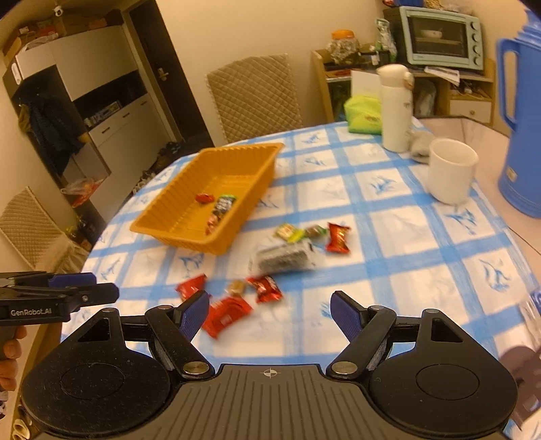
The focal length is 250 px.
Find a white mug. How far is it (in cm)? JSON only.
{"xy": [455, 153], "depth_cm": 32.0}
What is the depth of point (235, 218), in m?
0.390
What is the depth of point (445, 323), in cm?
7.0
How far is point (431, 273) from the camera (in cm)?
27.2
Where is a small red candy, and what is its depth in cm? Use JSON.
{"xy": [337, 245], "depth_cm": 33.6}
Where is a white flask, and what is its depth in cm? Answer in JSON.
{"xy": [395, 77], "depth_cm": 36.1}
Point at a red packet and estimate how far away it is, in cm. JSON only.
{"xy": [200, 281], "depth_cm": 34.7}
